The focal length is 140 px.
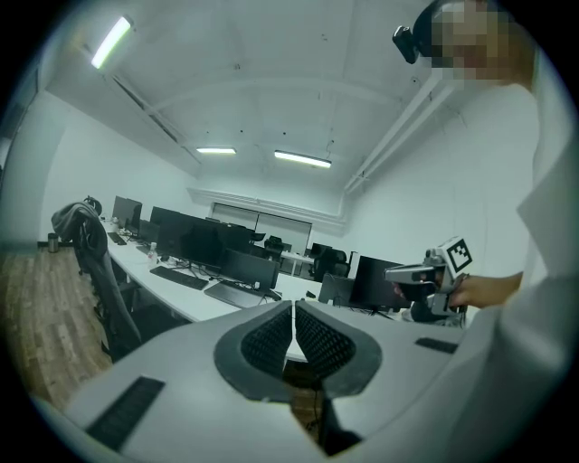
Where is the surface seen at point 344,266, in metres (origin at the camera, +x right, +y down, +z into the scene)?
(0.751, 0.499, 1.807)

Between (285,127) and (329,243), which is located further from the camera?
(329,243)

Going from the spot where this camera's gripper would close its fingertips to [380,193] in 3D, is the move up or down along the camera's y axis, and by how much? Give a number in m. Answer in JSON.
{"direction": "up", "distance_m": 0.789}

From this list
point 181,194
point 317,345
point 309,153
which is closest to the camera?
point 317,345

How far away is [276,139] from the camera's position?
2936 millimetres

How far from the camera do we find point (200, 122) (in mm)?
2549

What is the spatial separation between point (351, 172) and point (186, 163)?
5282mm

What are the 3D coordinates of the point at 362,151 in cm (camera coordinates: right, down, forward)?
(158.6, -176.0, 256.7)

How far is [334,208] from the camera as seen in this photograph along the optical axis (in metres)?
3.818

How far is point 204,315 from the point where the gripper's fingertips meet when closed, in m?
0.745

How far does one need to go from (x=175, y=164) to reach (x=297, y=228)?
4439 mm

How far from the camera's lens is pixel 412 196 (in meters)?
1.436

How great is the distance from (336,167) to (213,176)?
410.4 centimetres

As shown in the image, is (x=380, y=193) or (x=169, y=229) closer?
(x=169, y=229)

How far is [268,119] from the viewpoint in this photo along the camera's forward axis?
237.8 centimetres

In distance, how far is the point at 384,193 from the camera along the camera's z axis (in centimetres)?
215.6

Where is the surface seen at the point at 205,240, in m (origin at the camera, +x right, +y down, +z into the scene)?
(-0.678, 0.082, 0.989)

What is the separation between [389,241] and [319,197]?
2.460 m

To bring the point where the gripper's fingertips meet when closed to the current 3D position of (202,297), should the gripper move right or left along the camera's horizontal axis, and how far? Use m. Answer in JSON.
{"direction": "left", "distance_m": 0.555}

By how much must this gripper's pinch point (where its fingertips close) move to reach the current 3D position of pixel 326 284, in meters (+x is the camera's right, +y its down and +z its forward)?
(0.280, 0.382, 0.934)

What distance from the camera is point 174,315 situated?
2.007 ft

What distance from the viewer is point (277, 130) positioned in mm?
2645

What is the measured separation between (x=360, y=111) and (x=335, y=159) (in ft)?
4.665

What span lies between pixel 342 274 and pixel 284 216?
2.808m

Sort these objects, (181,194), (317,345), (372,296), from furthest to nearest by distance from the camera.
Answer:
(181,194) → (372,296) → (317,345)

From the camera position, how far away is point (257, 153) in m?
3.564

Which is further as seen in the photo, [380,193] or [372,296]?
[380,193]
